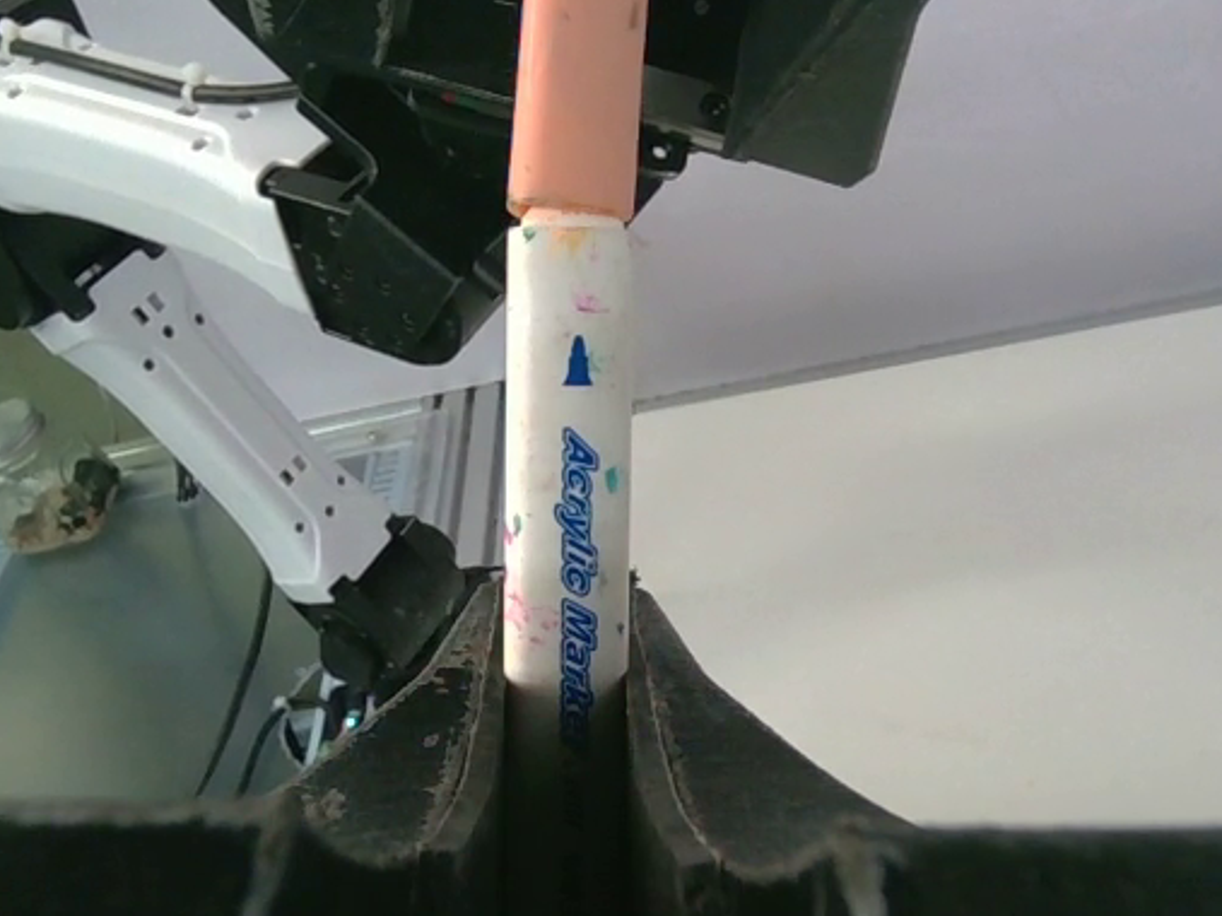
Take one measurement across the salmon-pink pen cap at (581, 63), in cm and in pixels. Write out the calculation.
Actual size ≈ 1.2 cm
Edges: (519, 59), (641, 67)
Size in pixels = √((641 − 519)² + (67 − 59)²) = 122 px
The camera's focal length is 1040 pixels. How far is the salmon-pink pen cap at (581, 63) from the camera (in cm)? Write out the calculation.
Distance = focal length × actual size ÷ size in pixels = 1040 × 1.2 ÷ 122 = 10.2 cm
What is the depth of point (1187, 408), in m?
0.681
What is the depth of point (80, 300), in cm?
45.3
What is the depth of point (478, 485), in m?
0.807
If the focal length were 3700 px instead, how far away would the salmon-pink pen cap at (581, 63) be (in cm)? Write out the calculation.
Distance = focal length × actual size ÷ size in pixels = 3700 × 1.2 ÷ 122 = 36.4 cm
